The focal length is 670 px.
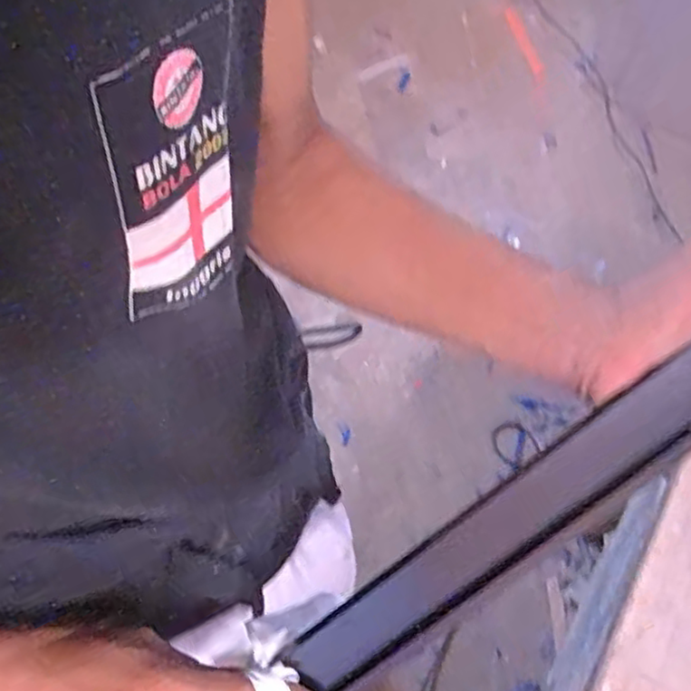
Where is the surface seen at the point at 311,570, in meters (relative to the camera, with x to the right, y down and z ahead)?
(-0.031, 0.219, 0.628)

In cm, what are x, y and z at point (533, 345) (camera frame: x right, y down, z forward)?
(10.6, 0.1, 36.5)

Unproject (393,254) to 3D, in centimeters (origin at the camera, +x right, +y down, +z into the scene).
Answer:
(3.1, -5.2, 40.9)

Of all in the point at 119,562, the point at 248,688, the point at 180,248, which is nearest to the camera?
the point at 180,248

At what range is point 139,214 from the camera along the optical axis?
274 mm

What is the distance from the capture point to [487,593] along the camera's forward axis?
1299 millimetres

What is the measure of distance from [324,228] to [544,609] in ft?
3.674

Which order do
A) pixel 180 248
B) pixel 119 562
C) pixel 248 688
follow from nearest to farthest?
pixel 180 248 < pixel 248 688 < pixel 119 562

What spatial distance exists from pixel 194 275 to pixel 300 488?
0.223m

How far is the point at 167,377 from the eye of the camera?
1.145 ft

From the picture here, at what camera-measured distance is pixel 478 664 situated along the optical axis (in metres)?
1.211

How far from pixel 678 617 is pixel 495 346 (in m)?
0.361

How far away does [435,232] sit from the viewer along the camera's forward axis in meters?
0.400

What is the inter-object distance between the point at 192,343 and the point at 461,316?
150mm

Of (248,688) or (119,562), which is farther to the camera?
(119,562)

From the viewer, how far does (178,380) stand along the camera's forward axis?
1.178ft

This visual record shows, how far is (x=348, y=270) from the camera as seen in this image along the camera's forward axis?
1.386ft

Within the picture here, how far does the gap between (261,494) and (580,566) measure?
1.051 meters

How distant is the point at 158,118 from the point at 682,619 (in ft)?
1.848

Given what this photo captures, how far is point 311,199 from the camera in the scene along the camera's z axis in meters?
0.423

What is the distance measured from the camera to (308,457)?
494mm

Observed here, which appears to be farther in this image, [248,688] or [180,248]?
[248,688]
